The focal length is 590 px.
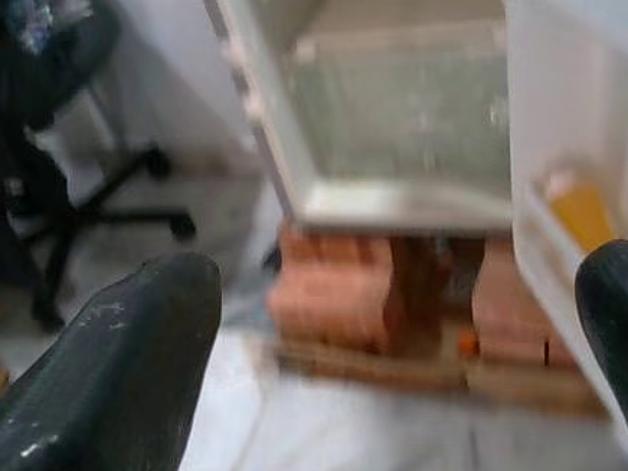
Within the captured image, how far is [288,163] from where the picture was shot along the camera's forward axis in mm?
921

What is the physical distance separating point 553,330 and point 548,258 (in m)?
0.201

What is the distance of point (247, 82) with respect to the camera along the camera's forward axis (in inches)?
32.04

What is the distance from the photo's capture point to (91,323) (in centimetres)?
7.2

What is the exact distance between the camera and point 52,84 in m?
1.063

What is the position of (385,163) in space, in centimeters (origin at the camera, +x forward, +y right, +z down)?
(95.0, 11.8, -11.8)

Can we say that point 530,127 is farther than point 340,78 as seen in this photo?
No

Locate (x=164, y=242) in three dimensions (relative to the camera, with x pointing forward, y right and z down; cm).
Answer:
(143.8, -35.5, 1.8)

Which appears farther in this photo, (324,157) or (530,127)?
(324,157)

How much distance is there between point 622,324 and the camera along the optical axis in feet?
0.262

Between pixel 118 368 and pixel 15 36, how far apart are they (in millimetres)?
1153

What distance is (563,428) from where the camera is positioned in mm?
836

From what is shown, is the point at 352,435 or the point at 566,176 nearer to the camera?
the point at 566,176

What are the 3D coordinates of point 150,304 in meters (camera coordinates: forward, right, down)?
(0.076, -0.021, 0.009)

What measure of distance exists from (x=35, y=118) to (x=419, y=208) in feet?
2.207

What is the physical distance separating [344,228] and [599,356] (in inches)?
33.78

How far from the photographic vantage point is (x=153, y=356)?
0.073 metres

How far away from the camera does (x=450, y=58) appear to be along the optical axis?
791 mm

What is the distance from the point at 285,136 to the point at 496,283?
38.7 cm

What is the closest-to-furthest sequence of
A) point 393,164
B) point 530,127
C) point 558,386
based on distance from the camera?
point 530,127, point 558,386, point 393,164

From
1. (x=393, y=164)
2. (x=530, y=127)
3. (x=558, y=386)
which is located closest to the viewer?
(x=530, y=127)

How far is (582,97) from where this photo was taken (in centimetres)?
56.0

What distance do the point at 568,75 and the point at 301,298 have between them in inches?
22.85
